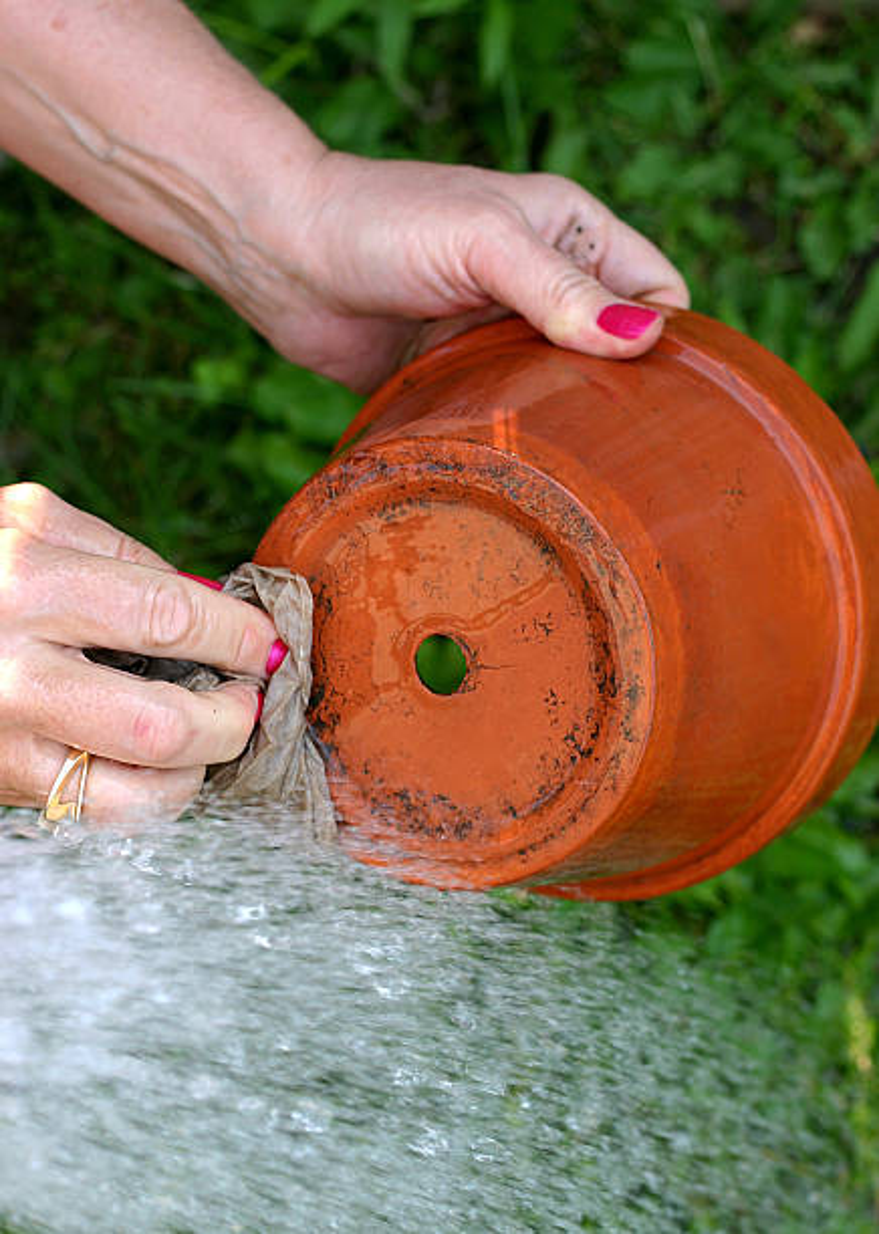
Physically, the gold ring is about 1 in in length.
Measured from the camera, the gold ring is 20 in away.
